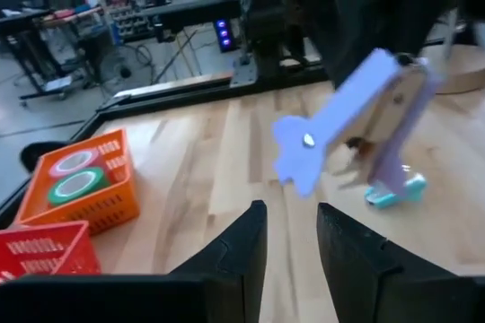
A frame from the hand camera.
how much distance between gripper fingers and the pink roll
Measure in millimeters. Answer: 391 millimeters
